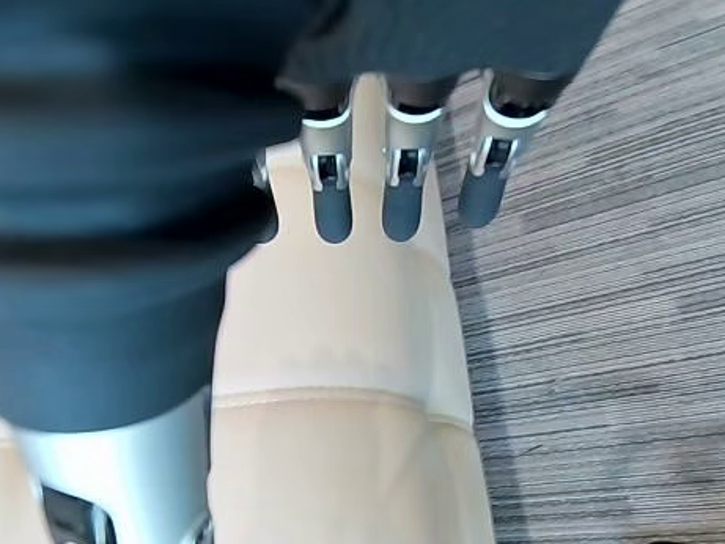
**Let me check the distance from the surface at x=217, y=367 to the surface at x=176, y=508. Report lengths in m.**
0.244 meters

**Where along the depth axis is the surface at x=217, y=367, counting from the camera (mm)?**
302 millimeters

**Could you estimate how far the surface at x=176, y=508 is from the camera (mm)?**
68 millimeters

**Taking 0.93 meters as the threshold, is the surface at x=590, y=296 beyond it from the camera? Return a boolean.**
false

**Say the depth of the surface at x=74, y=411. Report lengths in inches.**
2.1 inches

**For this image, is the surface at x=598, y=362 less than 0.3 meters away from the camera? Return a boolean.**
false

